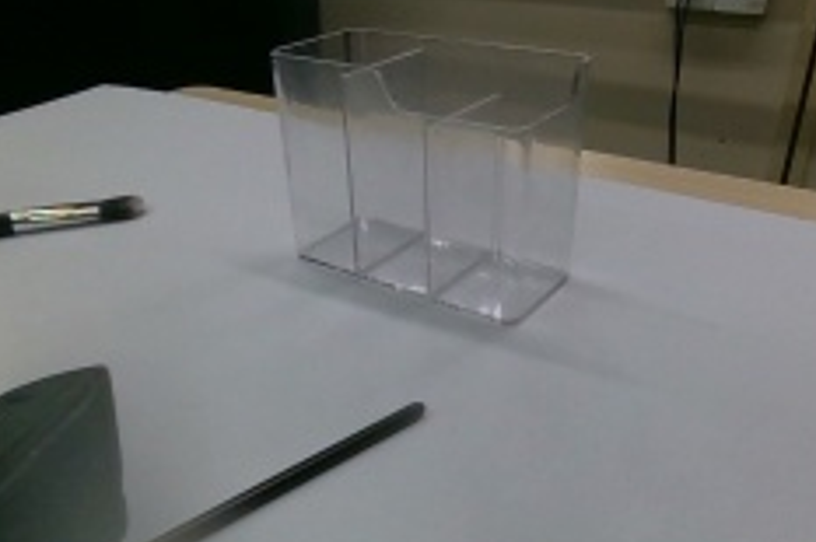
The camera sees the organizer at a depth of 295 millimetres.
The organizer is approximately 131 millimetres in width.
